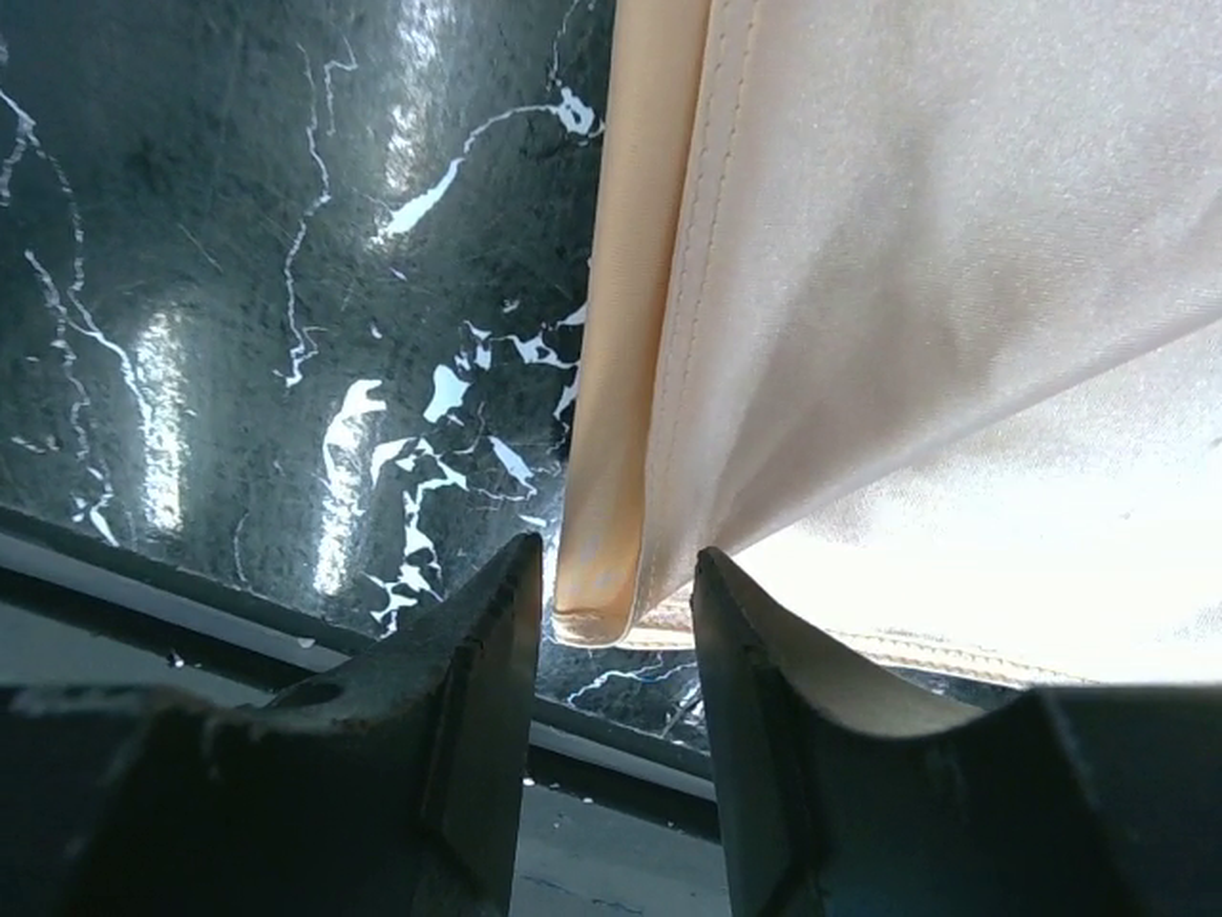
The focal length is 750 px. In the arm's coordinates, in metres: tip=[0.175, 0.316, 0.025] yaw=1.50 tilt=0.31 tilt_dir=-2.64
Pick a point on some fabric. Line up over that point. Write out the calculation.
Fabric: pixel (923, 371)
Going straight down, the gripper lands at: (610, 562)
Gap right in the picture ≈ 0.051 m
Gap up in the picture ≈ 0.043 m
Picture right, in the arm's axes = (cos(yaw), sin(yaw)) = (cos(1.50), sin(1.50)) = (0.071, 0.997)
Picture up, in the arm's axes = (-sin(yaw), cos(yaw)) = (-0.997, 0.071)
Move = gap right × picture right + gap up × picture up = 0.051 × (0.071, 0.997) + 0.043 × (-0.997, 0.071) = (-0.039, 0.054) m
Goal = tip + move = (0.175, 0.316) + (-0.039, 0.054) = (0.136, 0.370) m
Distance to move = √((-0.039)² + 0.054²) = 0.067 m
Lined up to begin with (within 0.02 m)? 0.067 ≥ 0.02, so no
